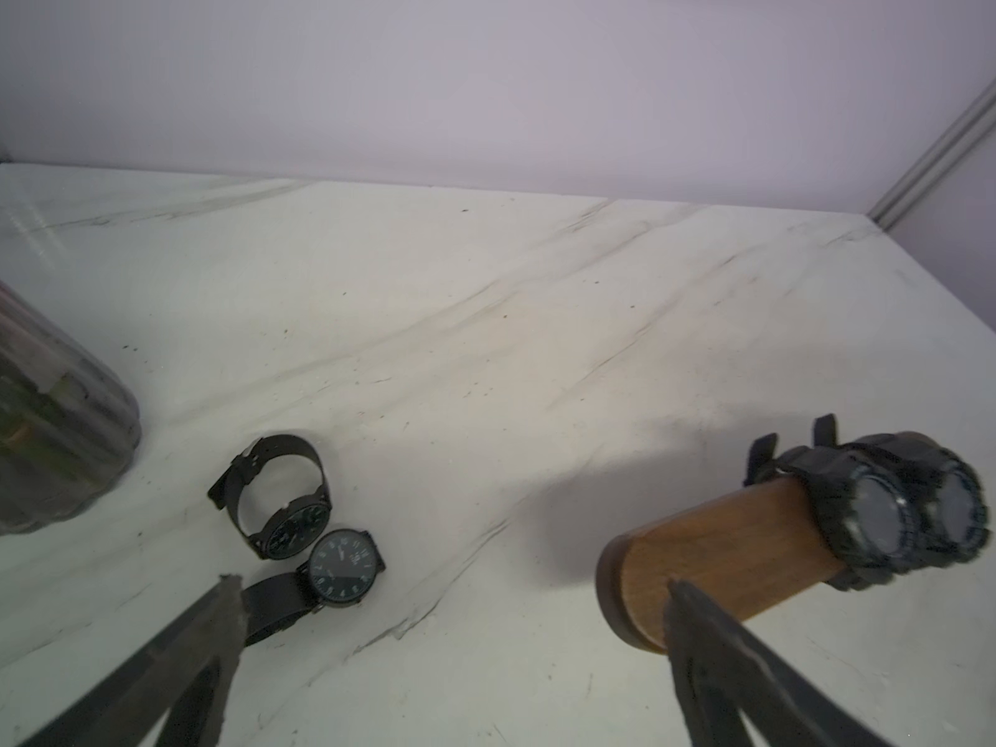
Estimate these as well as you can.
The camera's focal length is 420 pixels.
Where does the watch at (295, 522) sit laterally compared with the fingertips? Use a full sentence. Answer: The side offset from the fingertips to the watch at (295, 522) works out to 9.4 cm left.
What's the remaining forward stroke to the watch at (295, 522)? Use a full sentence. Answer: Looking down the gripper's axis, the fingertips are behind the watch at (295, 522) by 11.7 cm.
